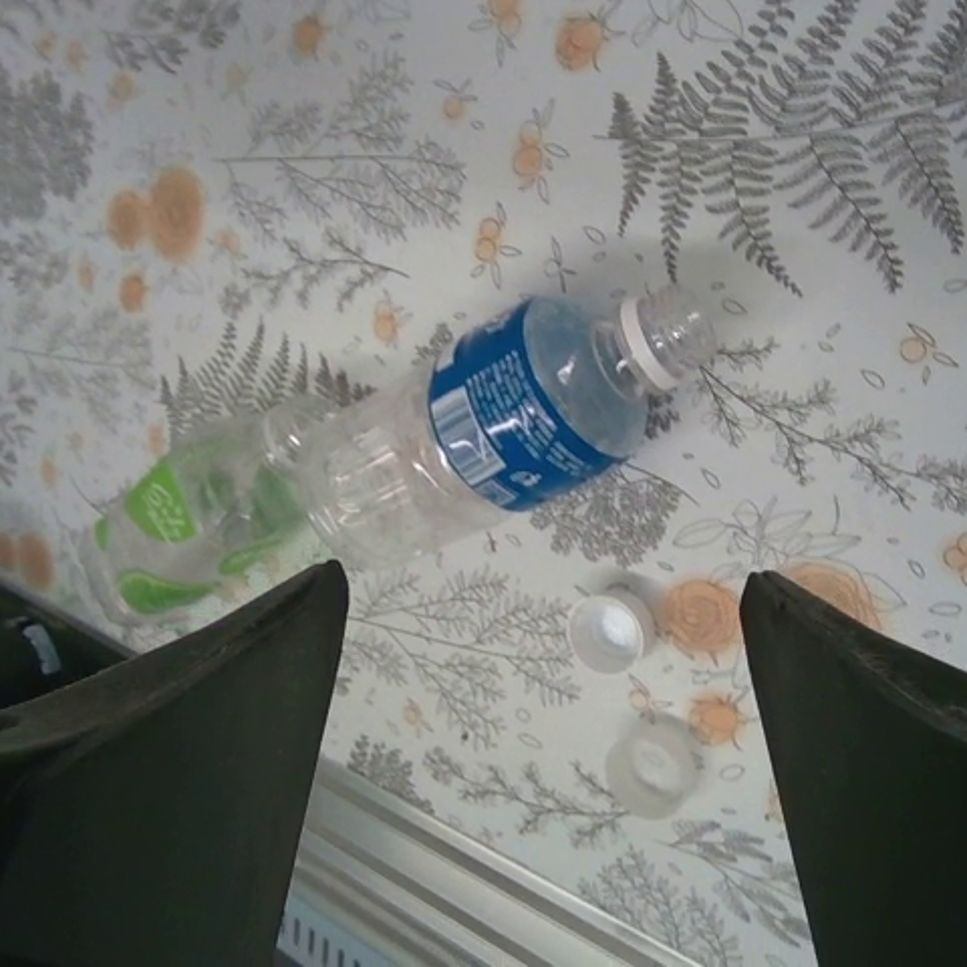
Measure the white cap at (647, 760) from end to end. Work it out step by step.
Physical size ≈ 3.2 cm
Edge pixels: (624, 737), (686, 799)
Size in pixels = √((686 − 624)² + (799 − 737)²) = 88 px
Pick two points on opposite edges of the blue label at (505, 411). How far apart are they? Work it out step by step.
Physical size ≈ 6.0 cm
Edge pixels: (464, 338), (553, 496)
Size in pixels = √((553 − 464)² + (496 − 338)²) = 181 px
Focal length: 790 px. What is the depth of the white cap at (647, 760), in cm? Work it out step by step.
Distance from the camera = focal length × physical size / size in pixels = 790 × 3.2 / 88 = 28.7 cm
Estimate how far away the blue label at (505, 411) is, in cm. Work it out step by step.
Distance from the camera = focal length × physical size / size in pixels = 790 × 6.0 / 181 = 26.2 cm
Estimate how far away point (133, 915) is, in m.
0.075
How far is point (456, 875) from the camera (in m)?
0.365
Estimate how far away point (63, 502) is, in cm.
49.4
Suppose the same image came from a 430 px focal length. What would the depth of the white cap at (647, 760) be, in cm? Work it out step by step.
Distance from the camera = focal length × physical size / size in pixels = 430 × 3.2 / 88 = 15.6 cm
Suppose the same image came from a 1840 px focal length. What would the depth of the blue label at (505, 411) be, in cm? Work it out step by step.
Distance from the camera = focal length × physical size / size in pixels = 1840 × 6.0 / 181 = 61.0 cm
